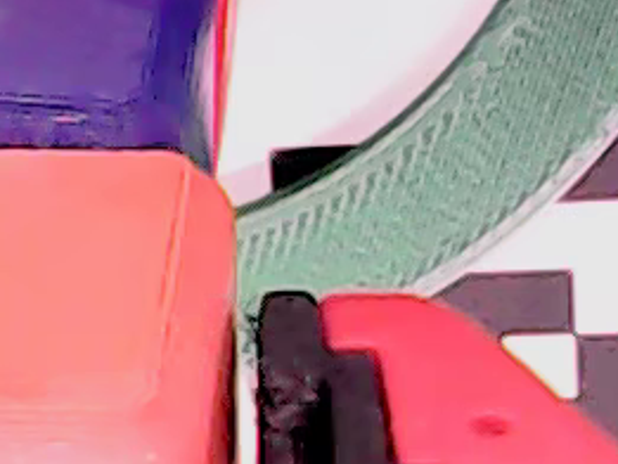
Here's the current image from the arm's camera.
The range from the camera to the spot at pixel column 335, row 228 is 11.0 cm.
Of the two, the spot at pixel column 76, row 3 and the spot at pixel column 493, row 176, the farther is the spot at pixel column 493, row 176.
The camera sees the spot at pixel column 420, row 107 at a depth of 10.7 cm.
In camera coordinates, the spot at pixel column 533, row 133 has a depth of 10.7 cm.
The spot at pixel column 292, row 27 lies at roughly 10.6 cm from the camera.
